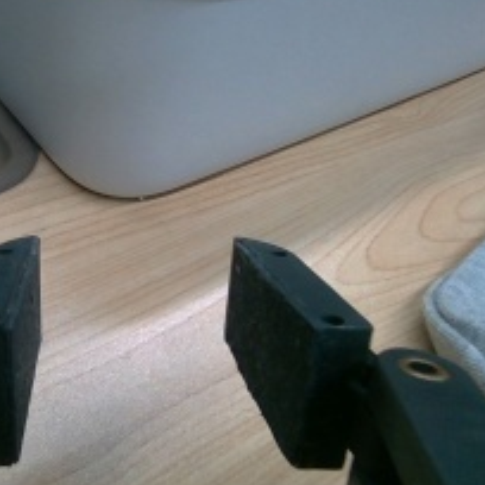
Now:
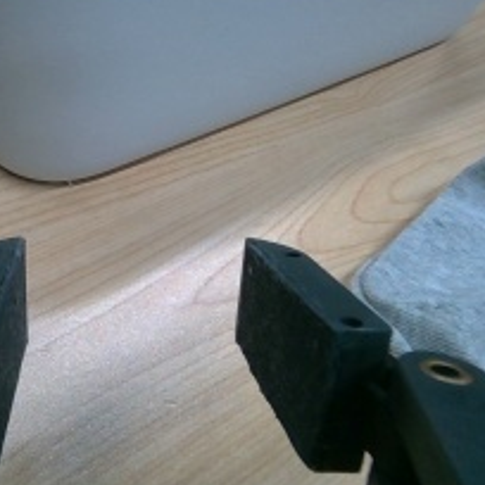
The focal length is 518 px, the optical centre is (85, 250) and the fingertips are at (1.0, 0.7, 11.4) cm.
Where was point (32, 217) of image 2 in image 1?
[106, 231]
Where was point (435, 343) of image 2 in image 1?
out of view
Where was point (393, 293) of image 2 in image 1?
[468, 311]
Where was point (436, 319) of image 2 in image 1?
out of view
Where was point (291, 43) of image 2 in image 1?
[356, 65]
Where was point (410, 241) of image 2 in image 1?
[483, 260]
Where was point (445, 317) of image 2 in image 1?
out of view
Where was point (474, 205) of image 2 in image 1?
out of view
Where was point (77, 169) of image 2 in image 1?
[147, 186]
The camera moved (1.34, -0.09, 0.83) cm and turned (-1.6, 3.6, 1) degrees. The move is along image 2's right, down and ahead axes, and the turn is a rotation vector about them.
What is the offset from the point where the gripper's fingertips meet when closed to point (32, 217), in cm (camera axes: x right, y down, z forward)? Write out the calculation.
Same point in image 1: (106, 231)
Lens distortion: small
With the camera's turn undone = (106, 231) rotated by (1.6, -3.6, -1) degrees = (73, 216)
Disparity in x = 73 − 32 = 41 px
Pixels from centre = 73 − 85 = -12 px
Depth = (focal length × move right − pixels from centre × move ahead) / disparity = (518 × 1.34 − (-12) × 0.83) / 41 = (694.12 − (-9.96)) / 41 = 704.08 / 41 = 17.2 cm
Right of the camera = (x − centre x) × depth / focal length = (32 − 85) × 17.2 / 518 = -1.8 cm
Down from the camera = (y − centre y) × depth / focal length = (217 − 250) × 17.2 / 518 = -1.1 cm
Offset = (right, down, depth) − fingertips = (-1.8, -1.1, 17.2) − (1.0, 0.7, 11.4) = (-2.8, -1.8, 5.8) cm
Is that point where the fingertips would close? no
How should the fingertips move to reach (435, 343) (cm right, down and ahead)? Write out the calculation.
Same point in image 1: out of view, so can't triangulate
Depth by eye ≈ 13.6 cm
Right of the camera = (x − centre x) × depth / focal length = (435 − 85) × 13.6 / 518 = 9.2 cm
Down from the camera = (y − centre y) × depth / focal length = (343 − 250) × 13.6 / 518 = 2.4 cm
Offset = (right, down, depth) − fingertips = (9.2, 2.4, 13.6) − (1.0, 0.7, 11.4) = (8.2, 1.7, 2.2) cm
Is that point where the fingertips would close? no
